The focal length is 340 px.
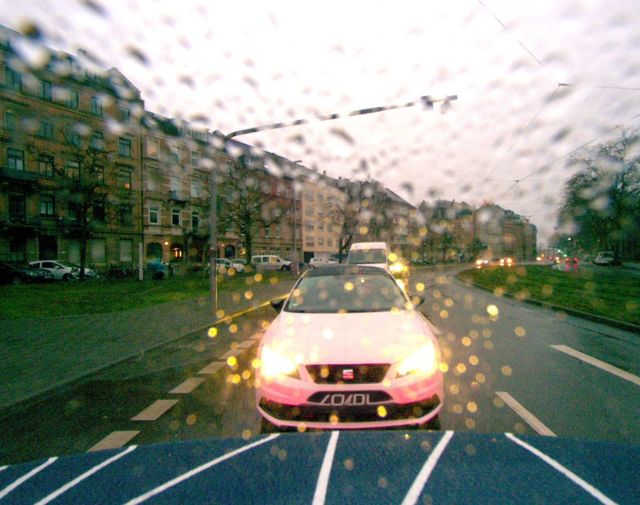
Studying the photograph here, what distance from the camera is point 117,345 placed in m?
6.93

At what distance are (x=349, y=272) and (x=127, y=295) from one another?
1033 centimetres

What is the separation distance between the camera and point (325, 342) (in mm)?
3192

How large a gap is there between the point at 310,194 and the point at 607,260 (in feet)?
151

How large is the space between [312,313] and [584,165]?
165ft

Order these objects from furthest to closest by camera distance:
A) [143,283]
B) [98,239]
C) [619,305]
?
[98,239]
[143,283]
[619,305]

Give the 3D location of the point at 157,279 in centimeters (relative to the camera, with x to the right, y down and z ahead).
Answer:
(-1073, 182, 2306)

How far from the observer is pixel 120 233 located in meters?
35.5

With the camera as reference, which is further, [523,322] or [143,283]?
[143,283]

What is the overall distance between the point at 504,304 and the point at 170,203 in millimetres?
37870

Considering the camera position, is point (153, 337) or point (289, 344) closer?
point (289, 344)

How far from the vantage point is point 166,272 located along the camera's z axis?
2268cm

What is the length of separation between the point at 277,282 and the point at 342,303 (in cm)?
1691

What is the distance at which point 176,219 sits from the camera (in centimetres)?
4642

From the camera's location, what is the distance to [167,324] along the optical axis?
8910mm

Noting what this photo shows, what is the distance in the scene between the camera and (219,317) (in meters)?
9.92

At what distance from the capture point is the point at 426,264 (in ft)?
194

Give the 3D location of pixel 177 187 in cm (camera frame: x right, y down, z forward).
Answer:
(-1653, -761, 4082)

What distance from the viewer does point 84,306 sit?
11.9 metres

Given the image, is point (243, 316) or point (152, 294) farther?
point (152, 294)

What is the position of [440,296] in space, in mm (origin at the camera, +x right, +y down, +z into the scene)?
(4968, 1824, 13564)

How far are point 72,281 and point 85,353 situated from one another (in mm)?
16202

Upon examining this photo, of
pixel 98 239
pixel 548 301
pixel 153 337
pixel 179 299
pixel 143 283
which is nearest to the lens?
pixel 153 337
